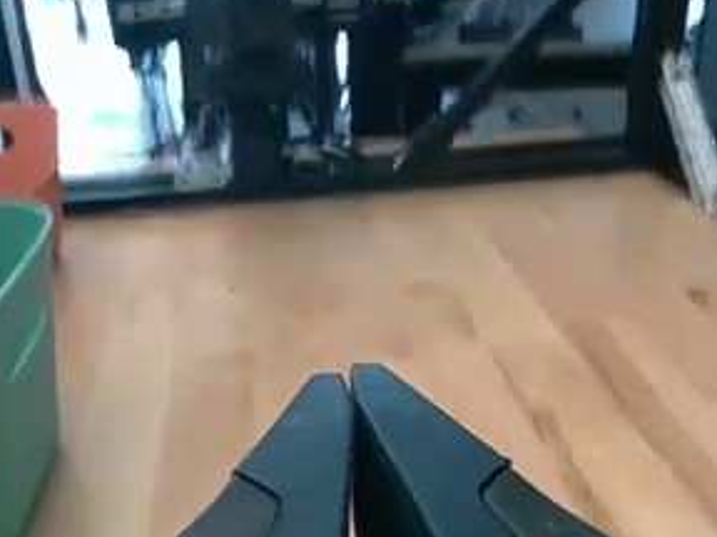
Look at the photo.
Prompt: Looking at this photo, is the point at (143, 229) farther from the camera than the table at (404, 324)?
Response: yes

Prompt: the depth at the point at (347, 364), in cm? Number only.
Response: 46.8

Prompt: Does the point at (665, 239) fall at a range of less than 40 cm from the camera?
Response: no

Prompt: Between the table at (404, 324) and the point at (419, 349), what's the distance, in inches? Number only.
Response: 1.3

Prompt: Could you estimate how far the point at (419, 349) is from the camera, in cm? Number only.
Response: 48.2

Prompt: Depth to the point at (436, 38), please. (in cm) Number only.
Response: 112.9

